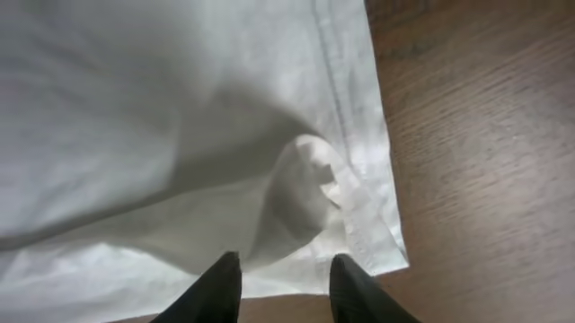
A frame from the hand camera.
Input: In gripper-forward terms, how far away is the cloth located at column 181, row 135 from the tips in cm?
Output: roughly 6.2 centimetres
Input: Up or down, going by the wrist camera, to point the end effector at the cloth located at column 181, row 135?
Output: up
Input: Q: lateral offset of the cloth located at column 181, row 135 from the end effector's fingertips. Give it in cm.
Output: 5.1 centimetres to the left
